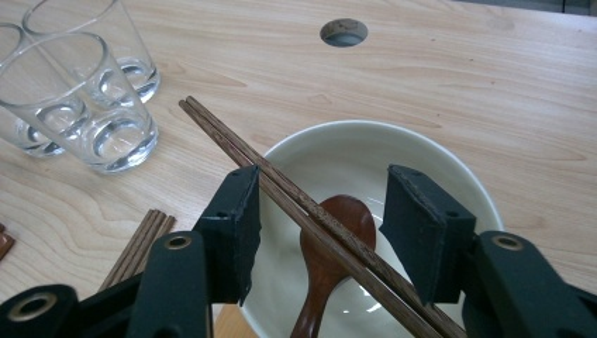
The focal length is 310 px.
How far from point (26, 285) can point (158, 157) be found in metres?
0.123

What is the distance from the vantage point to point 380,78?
27.9 centimetres

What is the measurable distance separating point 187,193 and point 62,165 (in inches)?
4.91

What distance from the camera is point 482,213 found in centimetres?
13.7

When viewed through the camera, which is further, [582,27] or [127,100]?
[582,27]

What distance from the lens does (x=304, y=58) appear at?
1.001 ft

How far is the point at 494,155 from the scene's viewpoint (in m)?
0.225

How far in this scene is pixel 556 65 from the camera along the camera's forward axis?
0.873 feet

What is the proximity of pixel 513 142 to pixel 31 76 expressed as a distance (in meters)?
0.357

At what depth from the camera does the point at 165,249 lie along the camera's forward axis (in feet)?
0.209

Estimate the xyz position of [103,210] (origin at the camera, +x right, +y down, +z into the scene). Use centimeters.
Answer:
(-14.9, 3.2, 23.4)

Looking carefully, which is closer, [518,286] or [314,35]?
[518,286]

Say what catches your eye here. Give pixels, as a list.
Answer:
- chopsticks (310, 217)
- bowl (451, 183)

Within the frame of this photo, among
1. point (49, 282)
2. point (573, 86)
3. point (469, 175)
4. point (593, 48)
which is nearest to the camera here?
point (469, 175)

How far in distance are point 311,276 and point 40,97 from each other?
234 mm

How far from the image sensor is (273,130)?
25.9 cm

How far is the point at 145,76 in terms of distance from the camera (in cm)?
29.6

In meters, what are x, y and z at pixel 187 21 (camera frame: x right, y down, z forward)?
(-0.131, -0.175, 0.363)
